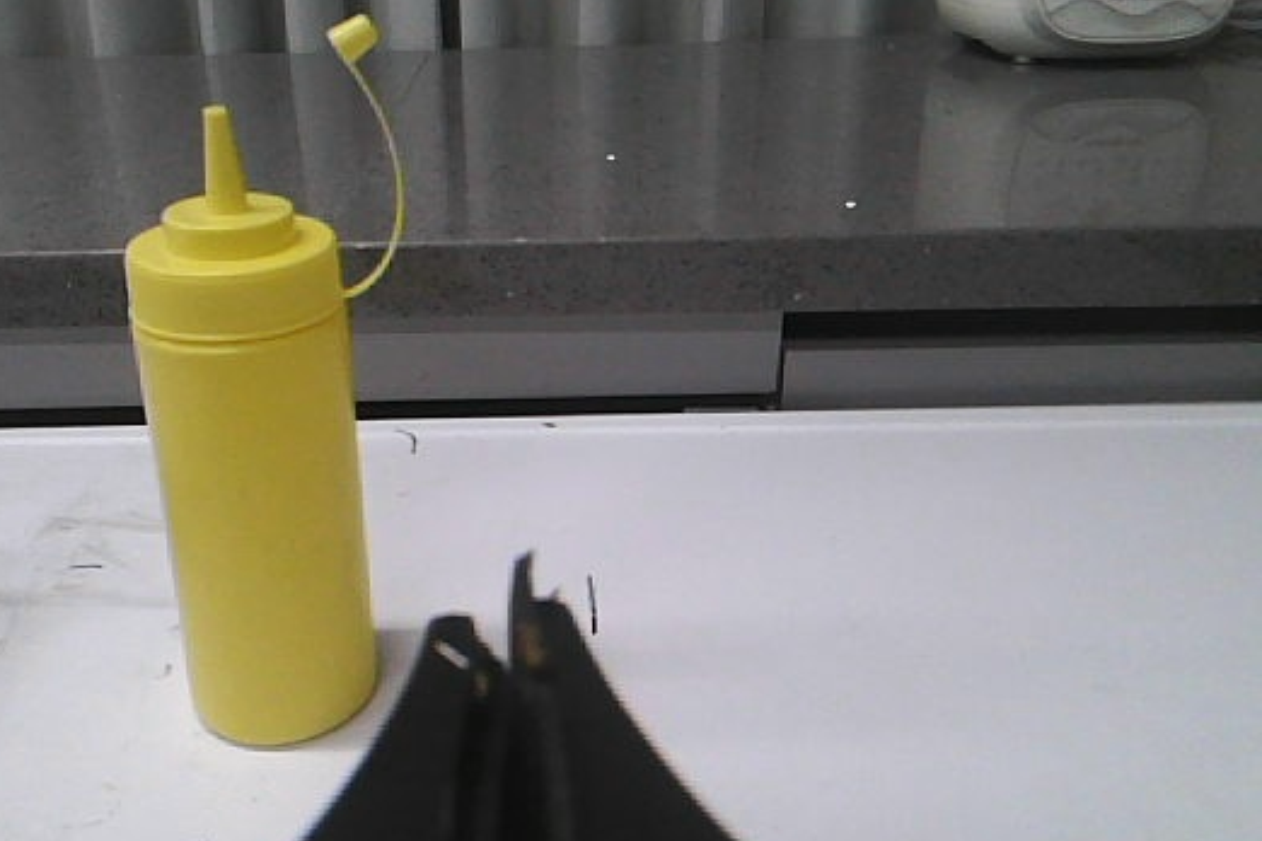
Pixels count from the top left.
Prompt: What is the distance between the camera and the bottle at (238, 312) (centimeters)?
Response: 32.6 cm

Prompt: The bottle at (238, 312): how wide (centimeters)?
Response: 5.9 cm

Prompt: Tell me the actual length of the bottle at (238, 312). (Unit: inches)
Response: 7.9 in

